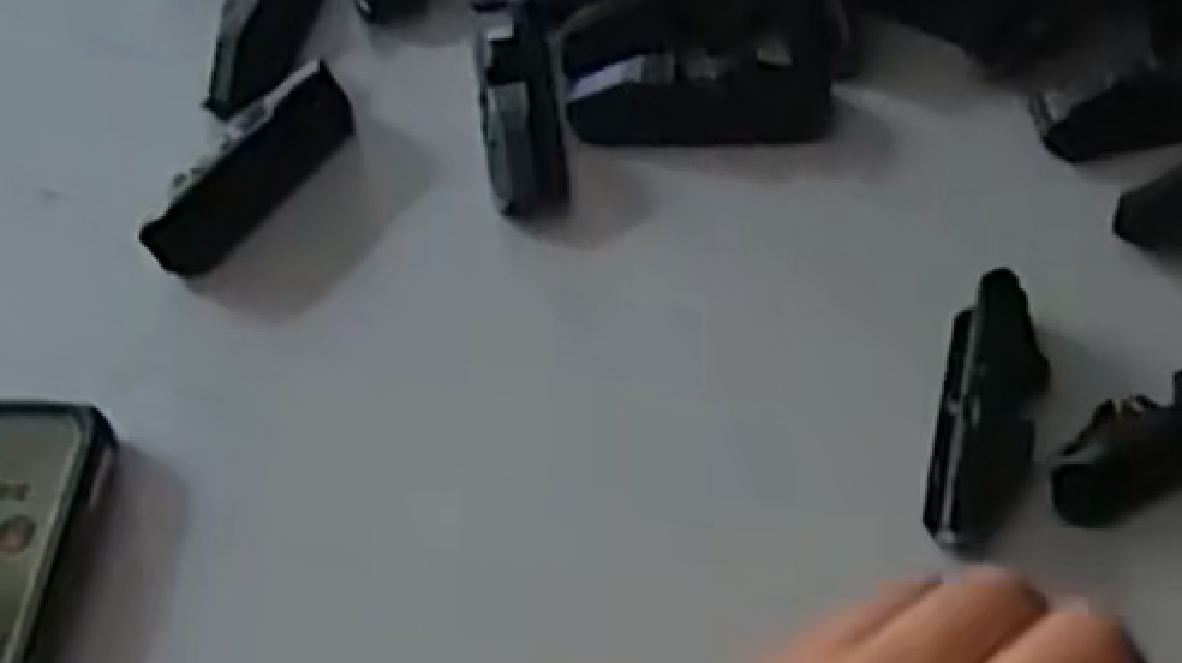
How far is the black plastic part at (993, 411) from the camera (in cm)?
39.6
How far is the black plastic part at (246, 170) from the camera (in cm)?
44.5
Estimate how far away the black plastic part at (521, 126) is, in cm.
45.2
